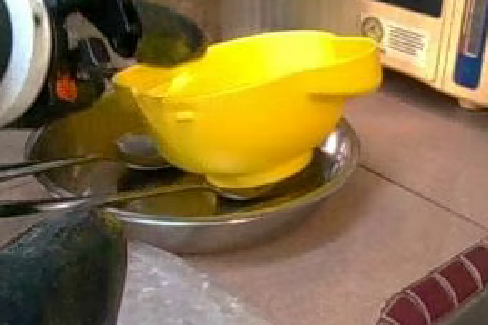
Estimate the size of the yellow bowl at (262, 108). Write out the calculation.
Actual span ≈ 10.7 cm
Edges: (154, 137), (379, 77)
Apparent span = √((379 − 154)² + (137 − 77)²) = 233 px
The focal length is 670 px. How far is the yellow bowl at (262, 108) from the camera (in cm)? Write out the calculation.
Depth = focal length × actual span ÷ apparent span = 670 × 10.7 ÷ 233 = 30.8 cm
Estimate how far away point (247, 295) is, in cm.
26.8
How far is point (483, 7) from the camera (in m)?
0.38
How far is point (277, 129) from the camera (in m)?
0.29
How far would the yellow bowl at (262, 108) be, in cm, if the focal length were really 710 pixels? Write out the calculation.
Depth = focal length × actual span ÷ apparent span = 710 × 10.7 ÷ 233 = 32.6 cm
